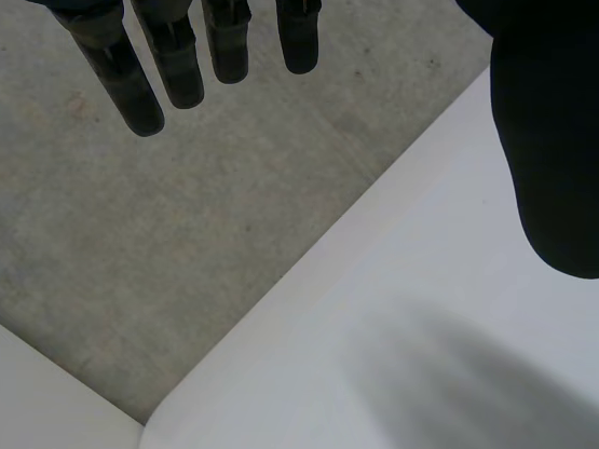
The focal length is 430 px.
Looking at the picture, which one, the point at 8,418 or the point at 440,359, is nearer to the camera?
the point at 440,359

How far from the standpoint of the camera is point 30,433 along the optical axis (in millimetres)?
526

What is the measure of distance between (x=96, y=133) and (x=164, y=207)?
0.15 meters

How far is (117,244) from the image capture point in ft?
2.18

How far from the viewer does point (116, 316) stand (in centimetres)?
67.9

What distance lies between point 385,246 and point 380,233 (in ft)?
0.14

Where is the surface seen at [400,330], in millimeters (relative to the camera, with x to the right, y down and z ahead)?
(88, 93, 365)

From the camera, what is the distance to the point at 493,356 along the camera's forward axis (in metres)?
0.27

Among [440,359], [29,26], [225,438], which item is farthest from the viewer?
[29,26]

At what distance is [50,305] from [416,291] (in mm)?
564

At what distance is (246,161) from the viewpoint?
68.2cm

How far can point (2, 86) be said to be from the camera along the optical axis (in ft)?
1.97

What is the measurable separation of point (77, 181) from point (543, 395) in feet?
2.10

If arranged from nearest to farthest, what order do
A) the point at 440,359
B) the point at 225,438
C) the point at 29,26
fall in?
the point at 440,359
the point at 225,438
the point at 29,26

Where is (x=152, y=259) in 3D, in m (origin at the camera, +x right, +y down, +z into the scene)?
(-0.232, 0.056, 0.677)

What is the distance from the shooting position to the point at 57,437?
1.802 ft

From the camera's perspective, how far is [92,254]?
65.8cm

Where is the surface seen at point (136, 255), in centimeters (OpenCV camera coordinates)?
(-25.6, 4.9, 67.1)

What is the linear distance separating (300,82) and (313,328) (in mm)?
397

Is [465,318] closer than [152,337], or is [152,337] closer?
[465,318]

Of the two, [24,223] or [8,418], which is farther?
[24,223]

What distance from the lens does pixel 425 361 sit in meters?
0.32

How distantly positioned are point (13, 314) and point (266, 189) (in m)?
0.43
